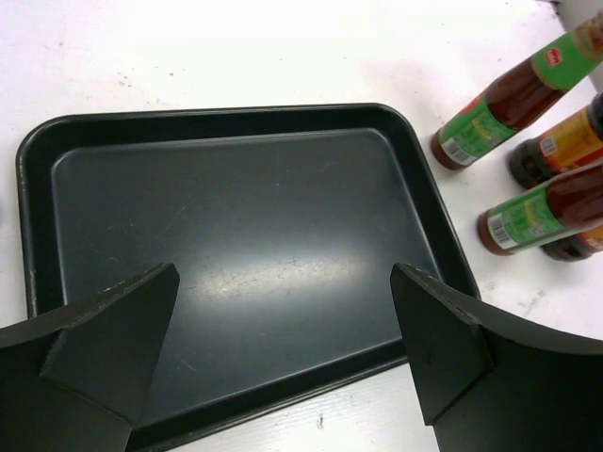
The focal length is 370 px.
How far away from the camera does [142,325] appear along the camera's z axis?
0.390 feet

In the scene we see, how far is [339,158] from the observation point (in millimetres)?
363

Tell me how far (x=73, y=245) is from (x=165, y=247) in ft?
0.206

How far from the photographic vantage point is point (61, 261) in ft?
0.841

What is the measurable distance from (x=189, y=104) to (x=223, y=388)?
0.793 feet

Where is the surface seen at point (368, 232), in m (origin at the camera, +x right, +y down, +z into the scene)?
(0.070, 0.001, 0.344)

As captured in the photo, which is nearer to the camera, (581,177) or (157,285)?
(157,285)

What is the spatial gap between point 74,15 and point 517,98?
1.301 ft

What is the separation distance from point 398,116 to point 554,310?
26.3 centimetres

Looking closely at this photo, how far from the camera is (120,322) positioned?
0.105 meters

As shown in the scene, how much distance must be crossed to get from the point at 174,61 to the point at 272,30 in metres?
0.118

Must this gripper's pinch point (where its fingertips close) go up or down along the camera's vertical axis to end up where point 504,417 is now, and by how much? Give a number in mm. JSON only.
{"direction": "down", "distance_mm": 19}

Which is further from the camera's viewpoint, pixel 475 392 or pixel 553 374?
pixel 475 392

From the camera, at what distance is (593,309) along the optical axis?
402 mm

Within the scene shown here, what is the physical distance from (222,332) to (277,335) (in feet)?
0.138

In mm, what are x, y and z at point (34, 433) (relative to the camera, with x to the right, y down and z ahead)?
(-52, 41, 73)

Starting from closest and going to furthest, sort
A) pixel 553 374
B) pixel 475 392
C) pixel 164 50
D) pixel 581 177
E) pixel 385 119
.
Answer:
pixel 553 374 → pixel 475 392 → pixel 581 177 → pixel 164 50 → pixel 385 119

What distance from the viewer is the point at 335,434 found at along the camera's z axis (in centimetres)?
27.5

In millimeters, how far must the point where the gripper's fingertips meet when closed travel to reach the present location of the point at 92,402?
79

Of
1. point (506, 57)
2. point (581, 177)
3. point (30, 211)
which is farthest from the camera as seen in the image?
point (506, 57)

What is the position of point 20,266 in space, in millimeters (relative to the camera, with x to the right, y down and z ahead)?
(-187, 24, 248)

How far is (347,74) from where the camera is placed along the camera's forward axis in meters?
0.406

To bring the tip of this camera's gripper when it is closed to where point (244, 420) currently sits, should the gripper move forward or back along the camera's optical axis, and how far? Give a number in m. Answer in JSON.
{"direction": "forward", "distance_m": 0.090}

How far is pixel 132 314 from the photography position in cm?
11.2

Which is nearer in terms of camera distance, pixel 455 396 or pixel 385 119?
pixel 455 396

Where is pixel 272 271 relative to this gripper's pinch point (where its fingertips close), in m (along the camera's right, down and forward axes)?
(-0.013, 0.017, 0.152)

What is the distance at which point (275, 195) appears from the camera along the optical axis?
1.074 feet
